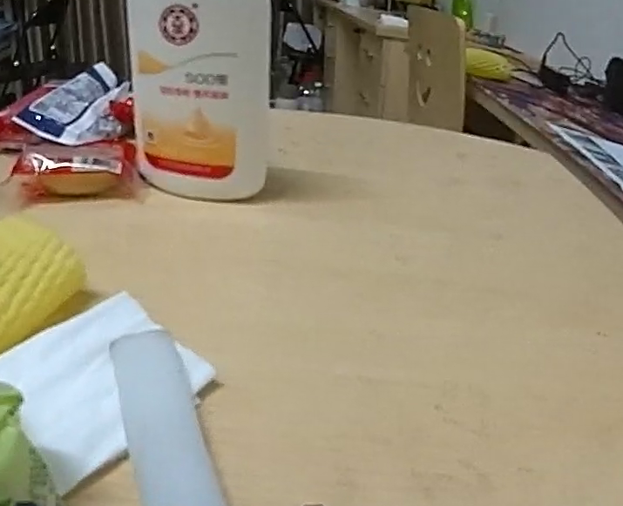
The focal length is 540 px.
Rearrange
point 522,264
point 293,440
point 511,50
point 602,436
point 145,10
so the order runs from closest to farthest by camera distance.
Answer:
1. point 293,440
2. point 602,436
3. point 145,10
4. point 522,264
5. point 511,50

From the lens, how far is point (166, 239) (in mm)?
264

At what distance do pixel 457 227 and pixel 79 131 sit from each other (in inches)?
10.27

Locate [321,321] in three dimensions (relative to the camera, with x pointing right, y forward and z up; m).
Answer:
(0.004, 0.221, -0.028)

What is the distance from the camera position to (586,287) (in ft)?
0.958

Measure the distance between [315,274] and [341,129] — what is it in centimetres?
24.2

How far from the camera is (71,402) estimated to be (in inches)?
5.82

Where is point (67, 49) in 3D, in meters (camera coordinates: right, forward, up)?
(-1.521, 3.197, 1.470)

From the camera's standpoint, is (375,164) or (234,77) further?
(375,164)

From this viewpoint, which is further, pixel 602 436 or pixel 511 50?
pixel 511 50

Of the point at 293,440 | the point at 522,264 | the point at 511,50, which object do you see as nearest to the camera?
the point at 293,440

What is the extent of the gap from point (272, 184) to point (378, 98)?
135.9 centimetres

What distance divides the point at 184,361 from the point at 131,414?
30mm

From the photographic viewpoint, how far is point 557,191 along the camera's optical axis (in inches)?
16.85

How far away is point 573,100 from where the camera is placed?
91.8cm

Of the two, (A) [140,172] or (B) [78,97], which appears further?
(B) [78,97]

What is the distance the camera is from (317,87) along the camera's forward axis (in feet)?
9.173

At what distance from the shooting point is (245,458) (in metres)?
0.155

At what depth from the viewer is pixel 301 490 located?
148 mm

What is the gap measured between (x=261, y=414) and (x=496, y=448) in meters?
0.086

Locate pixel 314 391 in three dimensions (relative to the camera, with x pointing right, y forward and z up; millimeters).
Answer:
(2, 186, -49)

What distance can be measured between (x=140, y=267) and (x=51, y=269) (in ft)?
0.167

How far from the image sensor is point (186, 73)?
10.50 inches
